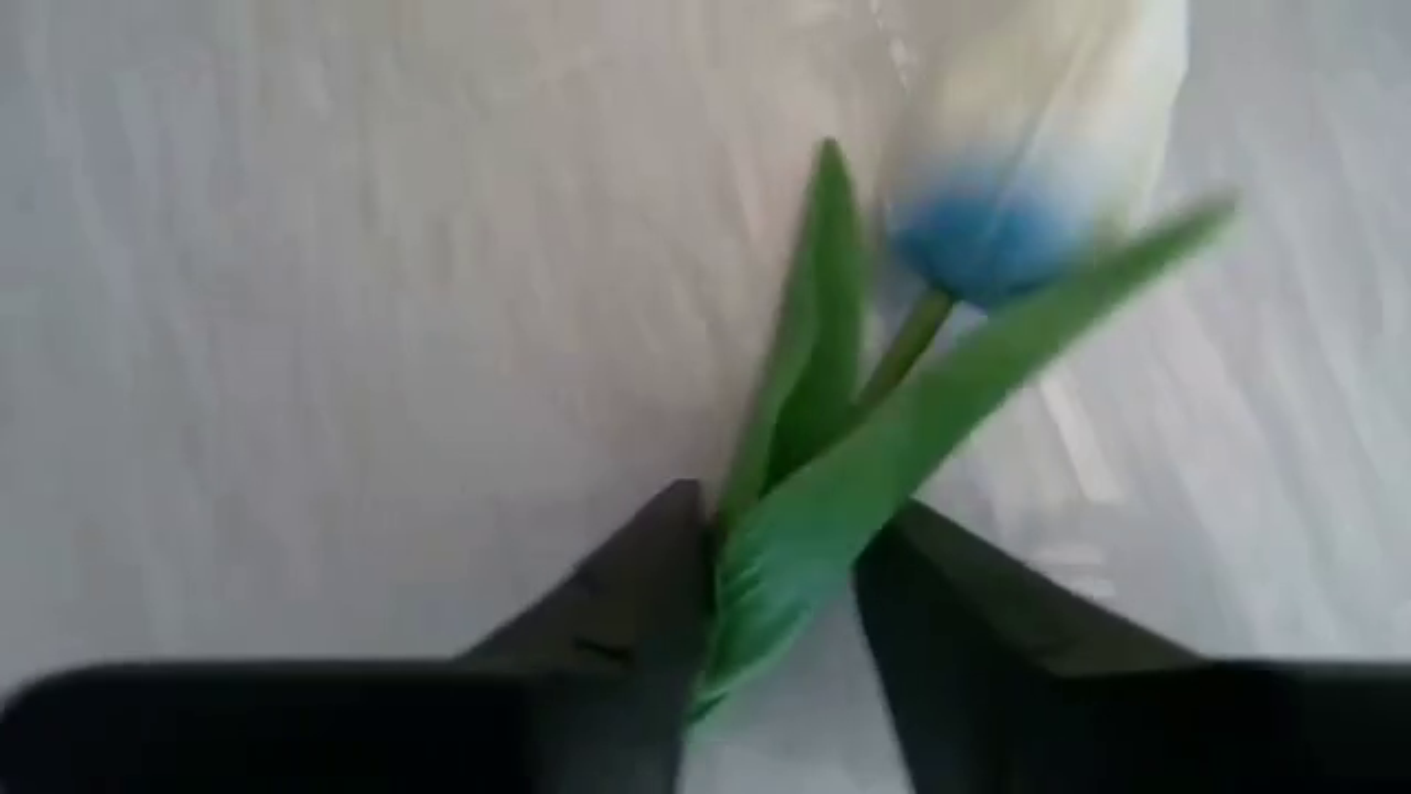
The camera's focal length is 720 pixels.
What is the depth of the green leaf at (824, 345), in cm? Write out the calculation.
True size ≈ 1.3 cm
Edges: (776, 332), (859, 355)
Size in the image = √((859 - 776)² + (355 - 332)²) = 86 px
Depth = focal length · true size / size in the image = 720 · 1.3 / 86 = 10.9 cm
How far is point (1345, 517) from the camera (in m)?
0.101
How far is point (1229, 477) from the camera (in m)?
0.103
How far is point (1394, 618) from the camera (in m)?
0.099
